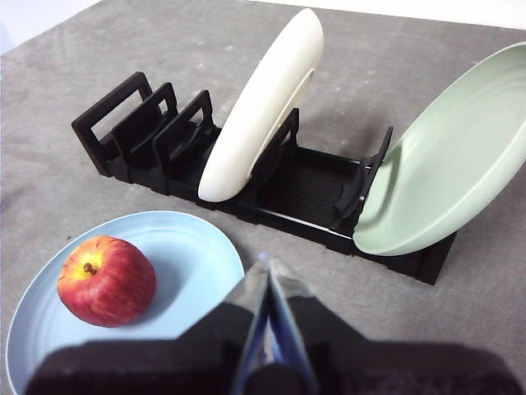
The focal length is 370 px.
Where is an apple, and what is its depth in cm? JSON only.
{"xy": [107, 285], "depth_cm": 28.1}
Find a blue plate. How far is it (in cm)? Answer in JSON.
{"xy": [196, 262], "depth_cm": 35.8}
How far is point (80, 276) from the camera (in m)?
0.29
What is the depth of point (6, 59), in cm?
71.3
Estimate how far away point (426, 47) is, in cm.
59.9
